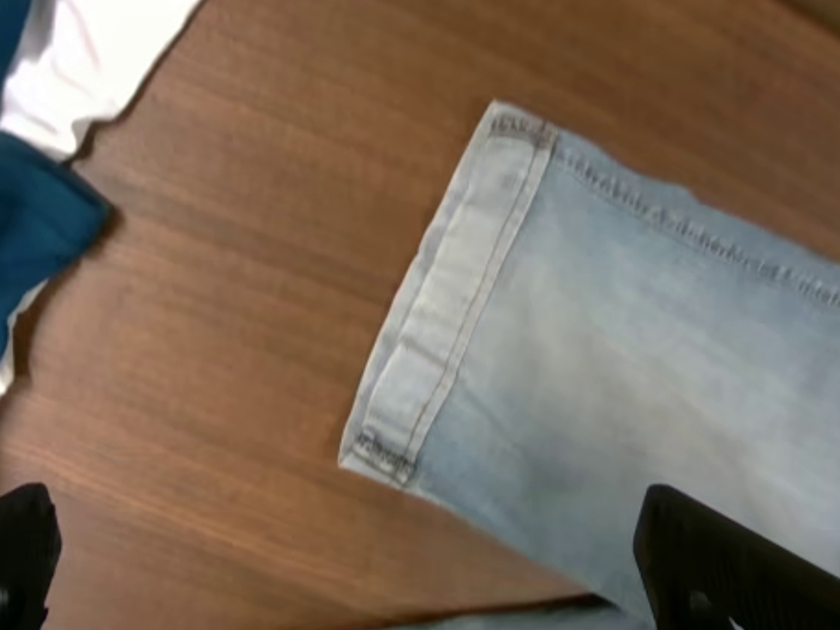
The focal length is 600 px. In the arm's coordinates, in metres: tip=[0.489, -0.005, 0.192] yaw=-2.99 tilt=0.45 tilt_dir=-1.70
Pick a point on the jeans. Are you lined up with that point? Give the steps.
Jeans: at (628, 346)
Where the gripper would land: (294, 362)
Error right in the image ≈ 0.178 m
Error up in the image ≈ 0.007 m
Image right, in the arm's axes = (cos(yaw), sin(yaw)) = (cos(-2.99), sin(-2.99)) = (-0.989, -0.151)
Image up, in the arm's axes = (-sin(yaw), cos(yaw)) = (0.151, -0.989)
Move = error right · image right + error up · image up = 0.178 · (-0.989, -0.151) + 0.007 · (0.151, -0.989) = (-0.175, -0.034) m
New position = tip + move = (0.489, -0.005) + (-0.175, -0.034) = (0.314, -0.039) m
Length of the move = √((-0.175)² + (-0.034)²) = 0.178 m
Lined up (within 0.02 m)? 0.178 ≥ 0.02, so no
